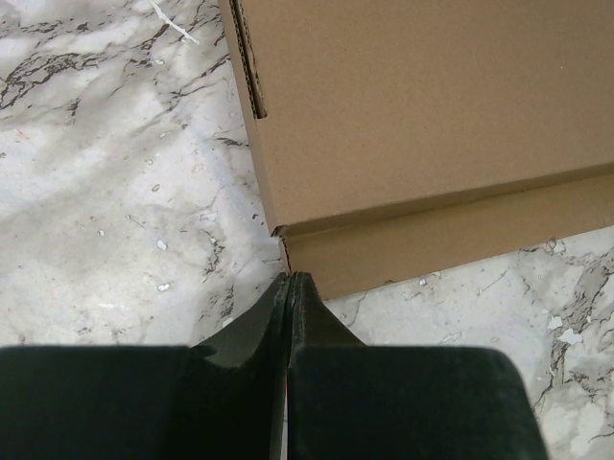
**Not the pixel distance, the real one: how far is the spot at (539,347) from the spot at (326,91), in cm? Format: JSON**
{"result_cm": 15.7}

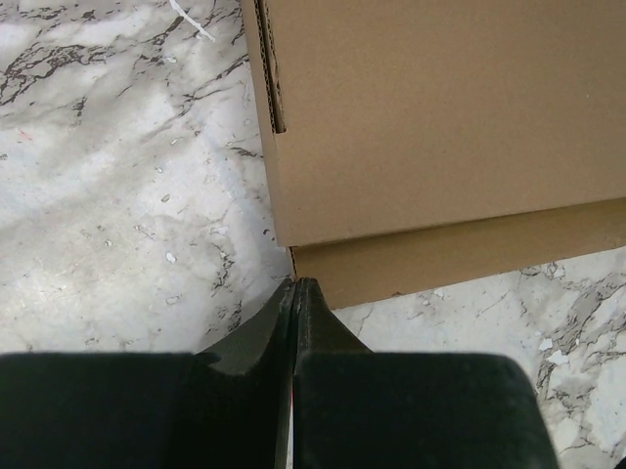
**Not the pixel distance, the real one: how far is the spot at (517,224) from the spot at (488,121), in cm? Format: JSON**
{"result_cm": 5.5}

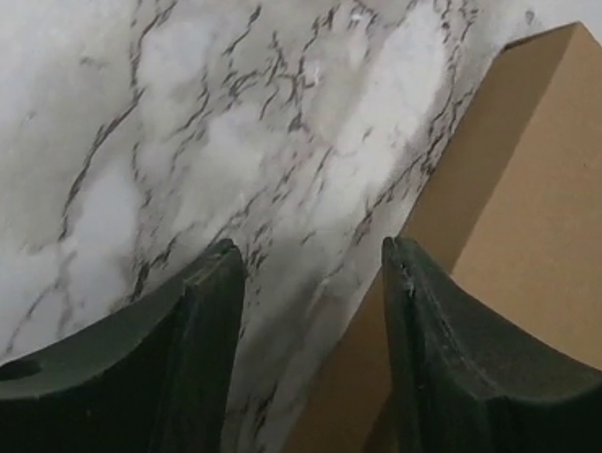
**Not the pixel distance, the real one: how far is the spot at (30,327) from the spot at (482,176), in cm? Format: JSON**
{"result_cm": 11.0}

